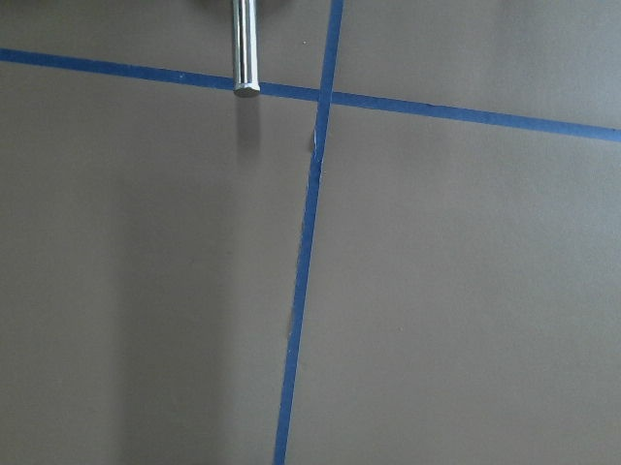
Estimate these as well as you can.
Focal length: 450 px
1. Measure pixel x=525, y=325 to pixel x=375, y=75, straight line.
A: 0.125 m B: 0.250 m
B
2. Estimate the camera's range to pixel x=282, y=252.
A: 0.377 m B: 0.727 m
A
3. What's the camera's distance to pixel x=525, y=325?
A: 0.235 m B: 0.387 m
B
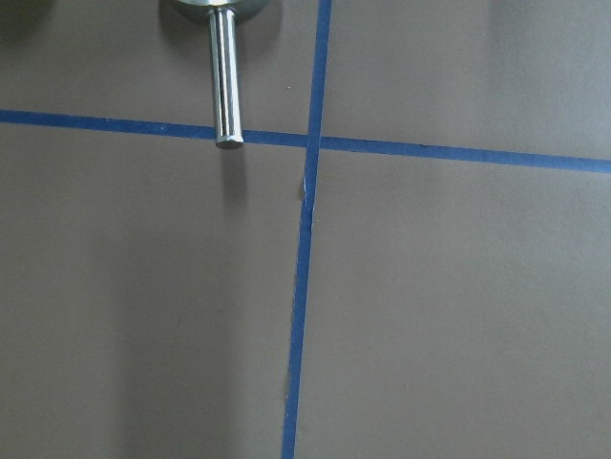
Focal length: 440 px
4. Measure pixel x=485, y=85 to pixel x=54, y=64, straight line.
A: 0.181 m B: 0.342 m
B
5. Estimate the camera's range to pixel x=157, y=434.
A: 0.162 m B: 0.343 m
B
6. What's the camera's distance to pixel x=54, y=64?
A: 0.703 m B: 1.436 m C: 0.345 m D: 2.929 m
C
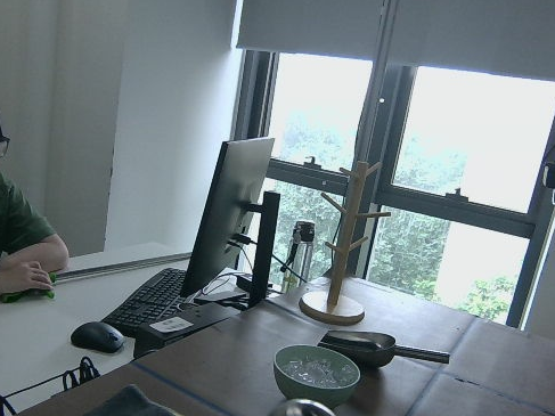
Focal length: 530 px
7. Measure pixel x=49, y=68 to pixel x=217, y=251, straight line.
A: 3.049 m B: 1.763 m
B
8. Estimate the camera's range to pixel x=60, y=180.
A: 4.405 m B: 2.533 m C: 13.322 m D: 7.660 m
B
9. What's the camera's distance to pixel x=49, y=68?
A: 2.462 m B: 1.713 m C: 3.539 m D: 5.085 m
A
